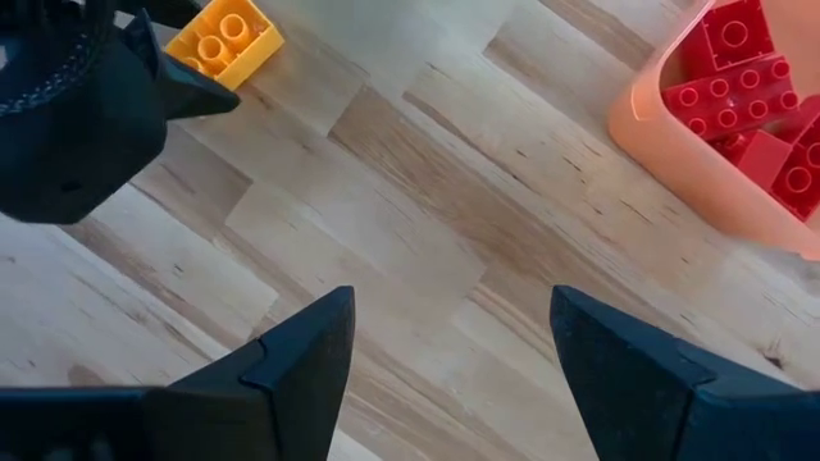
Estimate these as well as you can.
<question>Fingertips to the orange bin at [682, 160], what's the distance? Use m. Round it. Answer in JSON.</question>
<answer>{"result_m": 0.15}</answer>
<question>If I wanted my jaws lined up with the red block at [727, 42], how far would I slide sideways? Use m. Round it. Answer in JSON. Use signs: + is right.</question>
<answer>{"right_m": 0.15}</answer>
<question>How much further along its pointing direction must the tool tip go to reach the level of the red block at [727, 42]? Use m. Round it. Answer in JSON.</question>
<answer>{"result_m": 0.14}</answer>
